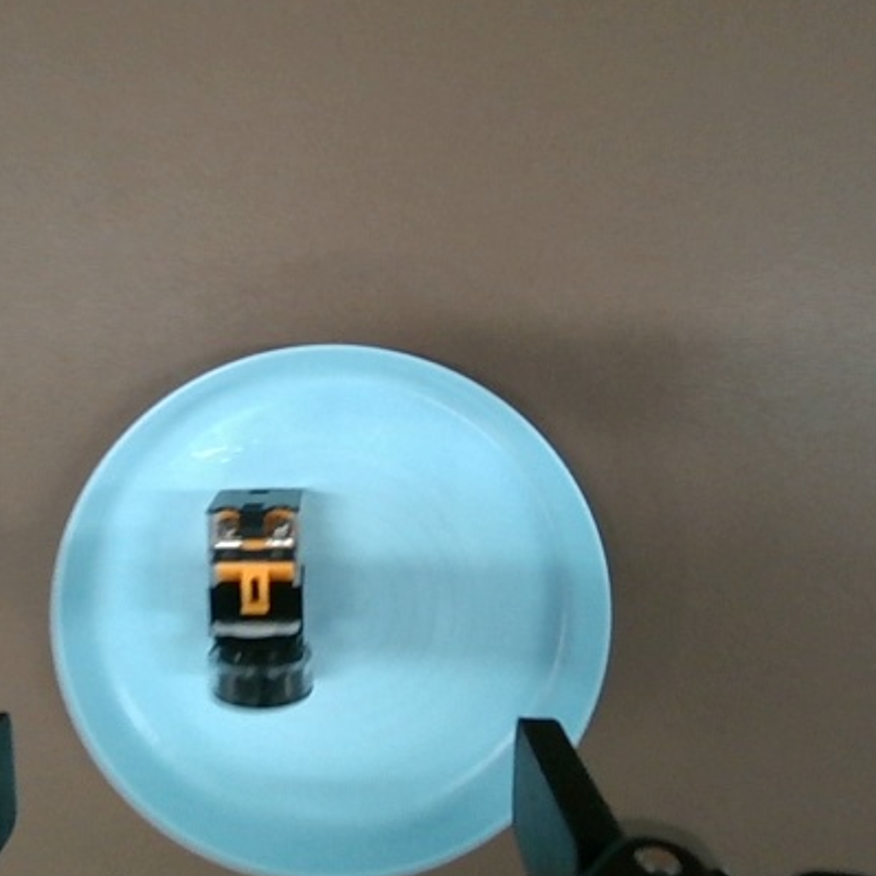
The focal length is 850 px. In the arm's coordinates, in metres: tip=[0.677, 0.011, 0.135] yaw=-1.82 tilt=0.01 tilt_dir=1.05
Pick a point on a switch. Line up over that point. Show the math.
Switch: pixel (260, 598)
Going straight down, the gripper lands at: (286, 615)
Error right in the image ≈ -0.008 m
Error up in the image ≈ 0.006 m
Image right, in the arm's axes = (cos(yaw), sin(yaw)) = (cos(-1.82), sin(-1.82)) = (-0.247, -0.969)
Image up, in the arm's axes = (-sin(yaw), cos(yaw)) = (0.969, -0.247)
Move = error right · image right + error up · image up = -0.008 · (-0.247, -0.969) + 0.006 · (0.969, -0.247) = (0.008, 0.006) m
Goal = tip + move = (0.677, 0.011) + (0.008, 0.006) = (0.685, 0.017) m
Length of the move = √(0.008² + 0.006²) = 0.010 m
Lined up already (within 0.02 m)? 0.010 < 0.02, so yes
